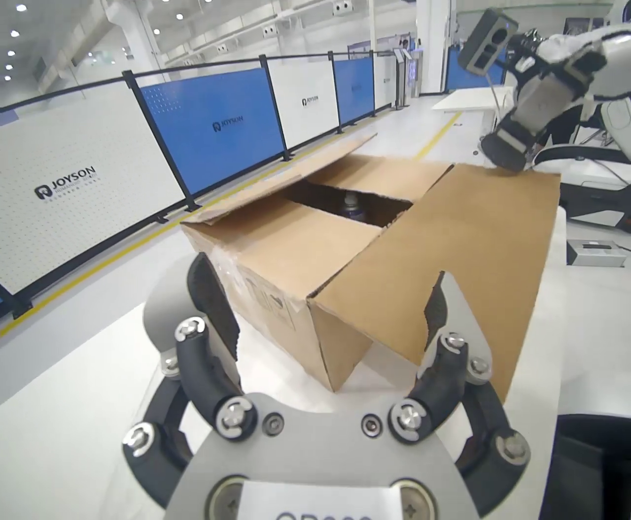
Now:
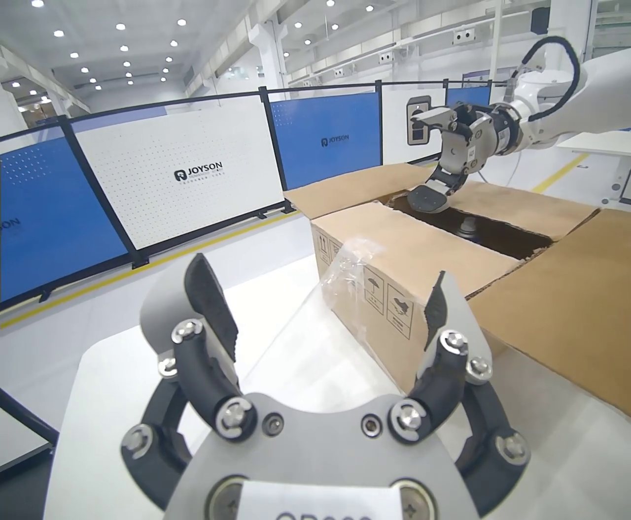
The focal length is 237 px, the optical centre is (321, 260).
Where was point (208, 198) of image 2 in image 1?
[89, 211]
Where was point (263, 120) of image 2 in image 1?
[137, 110]
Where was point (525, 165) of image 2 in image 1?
[409, 131]
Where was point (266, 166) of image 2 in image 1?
[155, 162]
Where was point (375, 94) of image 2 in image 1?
[262, 70]
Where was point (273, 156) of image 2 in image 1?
[158, 149]
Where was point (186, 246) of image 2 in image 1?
[75, 275]
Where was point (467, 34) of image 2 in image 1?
[345, 5]
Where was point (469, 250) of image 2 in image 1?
[340, 227]
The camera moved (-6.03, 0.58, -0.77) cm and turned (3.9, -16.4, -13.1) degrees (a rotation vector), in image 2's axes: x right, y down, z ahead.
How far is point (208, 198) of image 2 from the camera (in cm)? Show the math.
Same point in image 1: (89, 211)
Lens distortion: too large to triangulate
Estimated depth ≈ 204.6 cm
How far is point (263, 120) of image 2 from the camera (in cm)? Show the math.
Same point in image 1: (137, 110)
Lens distortion: too large to triangulate
Estimated depth ≈ 207.1 cm
